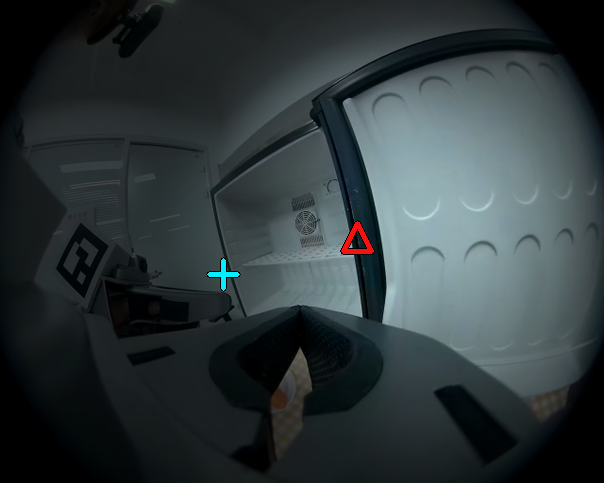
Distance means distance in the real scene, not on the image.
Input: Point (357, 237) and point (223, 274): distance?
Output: 70.3 inches
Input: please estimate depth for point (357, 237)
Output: 7.1 inches
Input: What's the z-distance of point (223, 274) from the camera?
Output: 62.0 inches
